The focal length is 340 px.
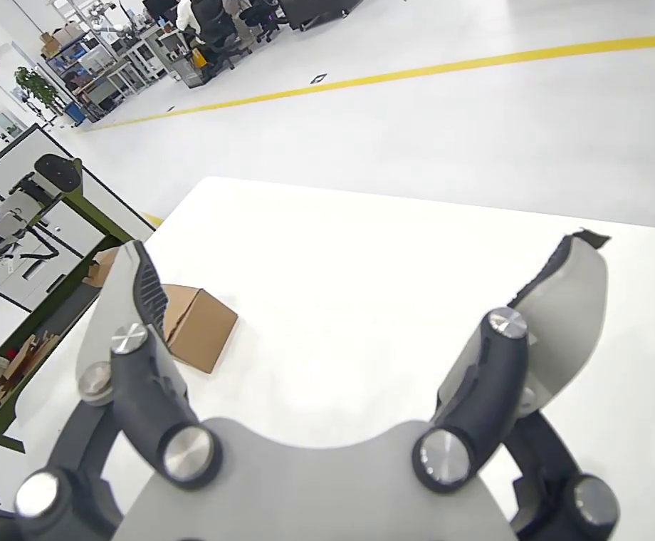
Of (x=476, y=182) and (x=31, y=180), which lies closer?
(x=31, y=180)

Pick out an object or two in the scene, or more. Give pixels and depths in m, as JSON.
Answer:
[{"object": "carton", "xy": [197, 326], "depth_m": 0.436}]

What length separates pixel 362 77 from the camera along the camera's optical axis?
6.252 ft

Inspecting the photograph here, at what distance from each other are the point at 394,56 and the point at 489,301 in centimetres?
208.1

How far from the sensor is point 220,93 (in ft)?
8.903

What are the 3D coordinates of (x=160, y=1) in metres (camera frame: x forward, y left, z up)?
(2.445, 1.398, 2.199)

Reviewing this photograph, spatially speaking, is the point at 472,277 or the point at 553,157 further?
the point at 553,157

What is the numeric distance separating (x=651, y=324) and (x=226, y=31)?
3348 mm

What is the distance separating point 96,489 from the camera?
7.2 centimetres

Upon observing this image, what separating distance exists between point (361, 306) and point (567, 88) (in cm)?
145.6

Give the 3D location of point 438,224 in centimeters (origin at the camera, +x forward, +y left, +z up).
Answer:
(40.7, -13.6, 5.7)

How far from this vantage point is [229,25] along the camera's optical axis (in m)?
2.600

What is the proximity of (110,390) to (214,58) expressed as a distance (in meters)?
3.568

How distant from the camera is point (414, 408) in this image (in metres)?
0.317

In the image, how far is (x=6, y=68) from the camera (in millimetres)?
3528

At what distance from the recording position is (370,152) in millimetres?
1496

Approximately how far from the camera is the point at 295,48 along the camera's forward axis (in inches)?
104.51

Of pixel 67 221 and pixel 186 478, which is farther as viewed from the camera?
pixel 67 221
